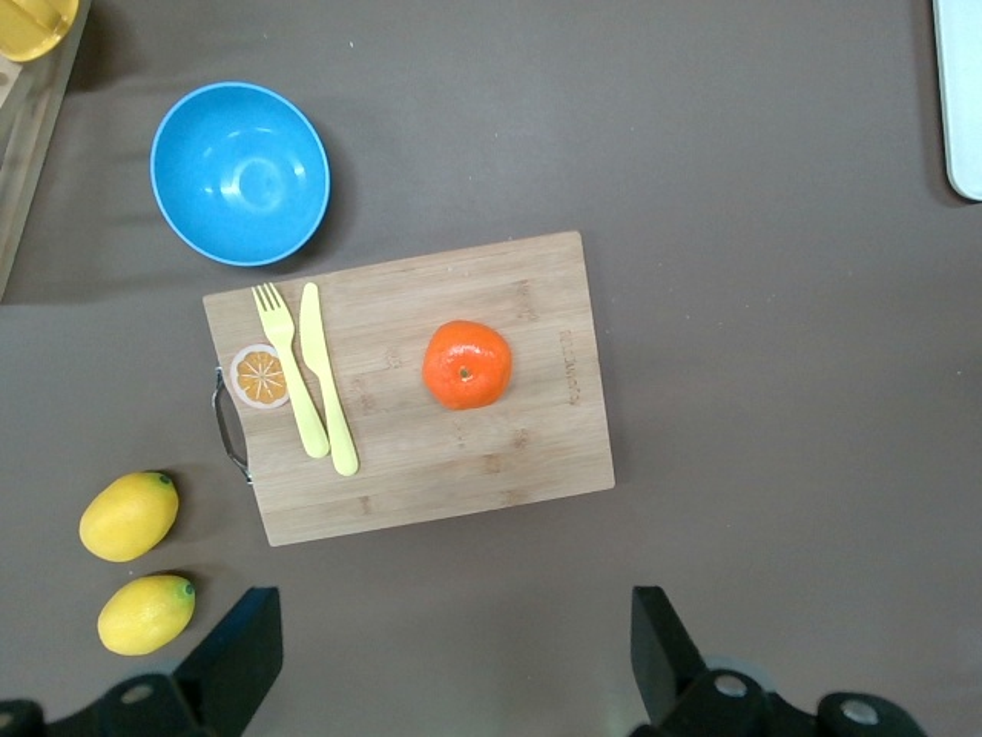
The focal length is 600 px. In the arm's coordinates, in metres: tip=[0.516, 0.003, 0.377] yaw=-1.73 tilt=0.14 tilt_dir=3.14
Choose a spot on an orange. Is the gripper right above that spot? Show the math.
Orange: pixel (468, 356)
Going straight down, the gripper lands at: (473, 364)
Error right in the picture: about -0.003 m
Error up in the picture: about 0.006 m
Picture right, in the arm's axes = (cos(yaw), sin(yaw)) = (cos(-1.73), sin(-1.73)) = (-0.159, -0.987)
Picture up, in the arm's axes = (-sin(yaw), cos(yaw)) = (0.987, -0.159)
Move = error right * picture right + error up * picture up = -0.003 * (-0.159, -0.987) + 0.006 * (0.987, -0.159) = (0.006, 0.002) m
New position = tip + move = (0.516, 0.003) + (0.006, 0.002) = (0.522, 0.005) m
Length of the move = sqrt(0.006^2 + 0.002^2) = 0.006 m
Lined up (within 0.02 m)? 0.006 < 0.02, so yes
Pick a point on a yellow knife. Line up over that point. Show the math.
Yellow knife: pixel (312, 326)
Going straight down, the gripper lands at: (473, 364)
Error right in the picture: about -0.139 m
Error up in the picture: about 0.026 m
Picture right, in the arm's axes = (cos(yaw), sin(yaw)) = (cos(-1.73), sin(-1.73)) = (-0.159, -0.987)
Picture up, in the arm's axes = (-sin(yaw), cos(yaw)) = (0.987, -0.159)
Move = error right * picture right + error up * picture up = -0.139 * (-0.159, -0.987) + 0.026 * (0.987, -0.159) = (0.048, 0.133) m
New position = tip + move = (0.516, 0.003) + (0.048, 0.133) = (0.564, 0.136) m
Length of the move = sqrt(0.048^2 + 0.133^2) = 0.141 m
Lined up to begin with (within 0.02 m)? 0.141 >= 0.02, so no
